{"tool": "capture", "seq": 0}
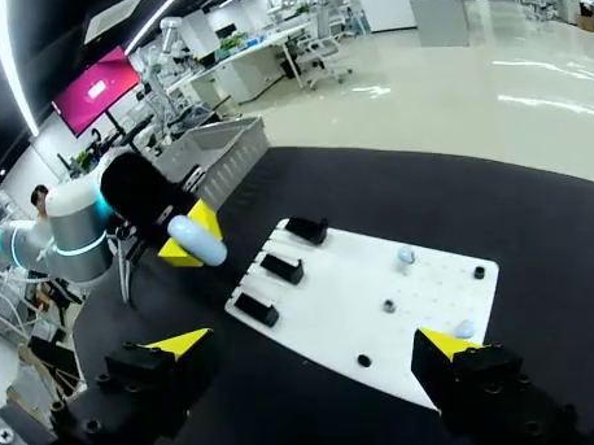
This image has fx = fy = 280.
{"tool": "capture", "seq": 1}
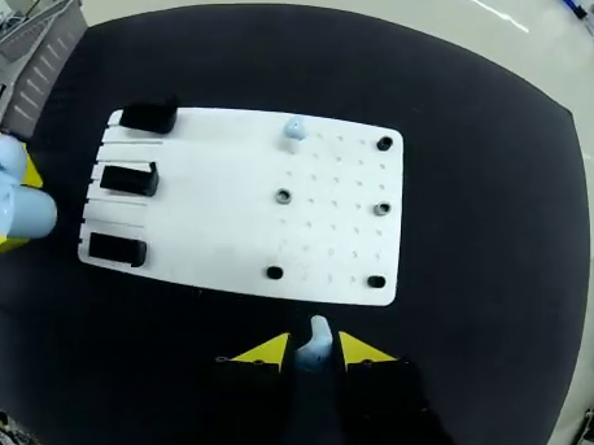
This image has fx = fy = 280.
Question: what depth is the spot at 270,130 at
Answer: roughly 23.0 centimetres

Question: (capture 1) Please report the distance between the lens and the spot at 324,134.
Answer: roughly 23.1 centimetres

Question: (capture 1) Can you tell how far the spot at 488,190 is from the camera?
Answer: roughly 23.5 centimetres

